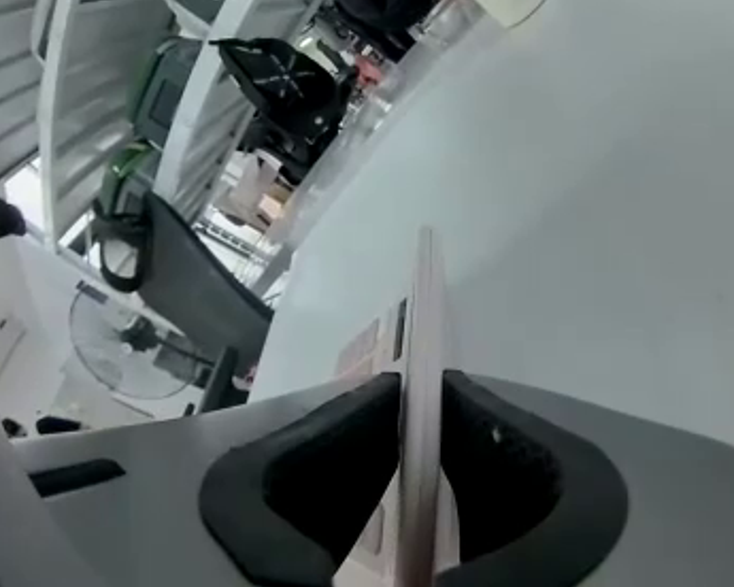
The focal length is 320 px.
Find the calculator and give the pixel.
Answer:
[415,305]

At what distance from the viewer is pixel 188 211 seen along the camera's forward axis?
1273 mm

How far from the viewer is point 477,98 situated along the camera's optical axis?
0.821ft

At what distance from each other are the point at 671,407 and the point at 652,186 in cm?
8.0

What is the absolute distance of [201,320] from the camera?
3.008 feet

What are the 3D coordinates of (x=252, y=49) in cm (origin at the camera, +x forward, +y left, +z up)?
(47.3, 22.8, 42.7)

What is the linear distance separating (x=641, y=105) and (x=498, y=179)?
0.299 ft

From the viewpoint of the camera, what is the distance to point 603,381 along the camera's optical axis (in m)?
0.088

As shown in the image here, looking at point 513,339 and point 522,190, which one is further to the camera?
point 522,190

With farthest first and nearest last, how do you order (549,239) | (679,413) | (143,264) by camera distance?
(143,264) > (549,239) > (679,413)

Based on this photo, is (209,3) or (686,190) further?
(209,3)

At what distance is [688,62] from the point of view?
2.95 inches

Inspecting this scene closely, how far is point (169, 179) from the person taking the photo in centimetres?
74.9

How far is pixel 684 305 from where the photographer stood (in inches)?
2.77

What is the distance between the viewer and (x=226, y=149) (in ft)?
4.151

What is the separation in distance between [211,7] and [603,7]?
0.747 m

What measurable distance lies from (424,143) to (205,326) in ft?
2.810

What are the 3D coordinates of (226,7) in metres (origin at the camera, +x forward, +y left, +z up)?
(0.435, 0.286, 0.504)
